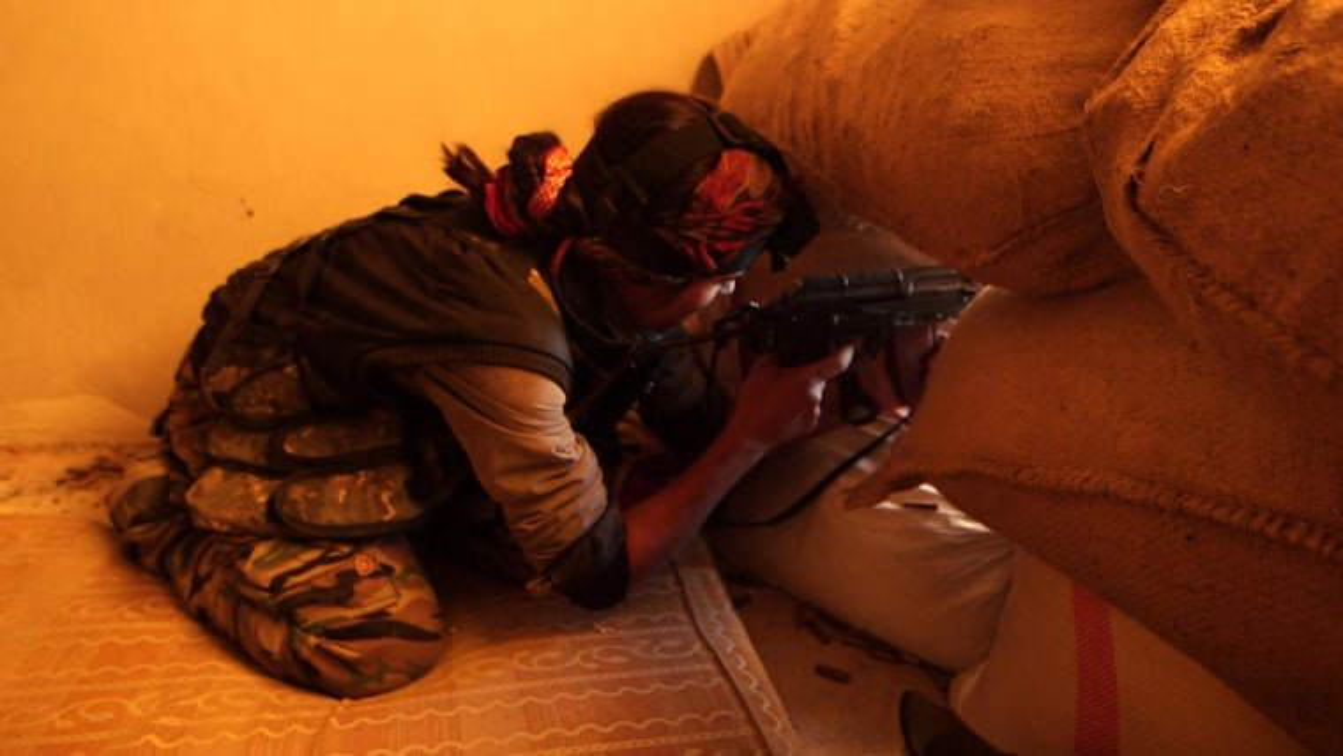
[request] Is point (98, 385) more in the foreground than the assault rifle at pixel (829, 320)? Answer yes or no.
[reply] no
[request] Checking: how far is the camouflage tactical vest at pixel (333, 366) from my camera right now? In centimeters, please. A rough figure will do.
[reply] 142 centimeters
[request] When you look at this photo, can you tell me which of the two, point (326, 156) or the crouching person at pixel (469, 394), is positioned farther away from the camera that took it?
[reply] point (326, 156)
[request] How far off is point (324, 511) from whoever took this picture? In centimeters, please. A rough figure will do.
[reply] 146 centimeters
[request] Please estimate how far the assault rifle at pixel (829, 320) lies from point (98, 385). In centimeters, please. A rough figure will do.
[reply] 130 centimeters
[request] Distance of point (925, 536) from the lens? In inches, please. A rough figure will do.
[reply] 61 inches
